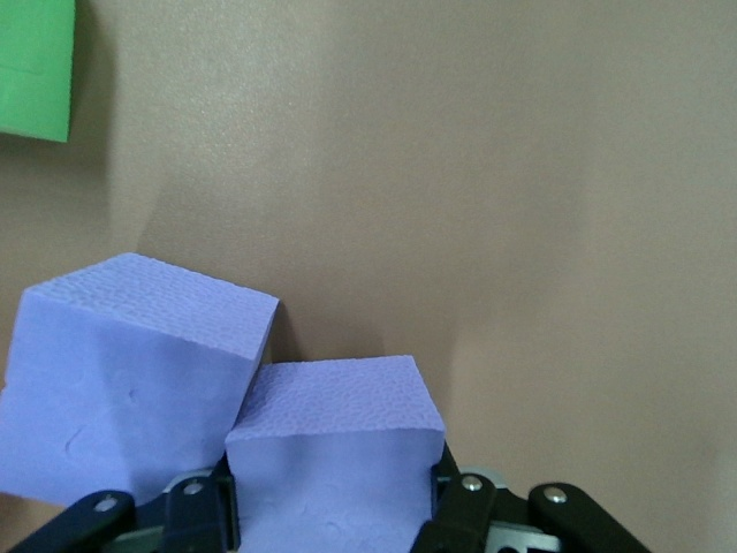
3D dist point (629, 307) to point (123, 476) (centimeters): 20.0
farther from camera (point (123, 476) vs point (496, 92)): point (496, 92)
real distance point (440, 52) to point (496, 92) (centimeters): 2.7
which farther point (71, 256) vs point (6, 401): point (71, 256)
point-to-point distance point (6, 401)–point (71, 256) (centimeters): 7.5
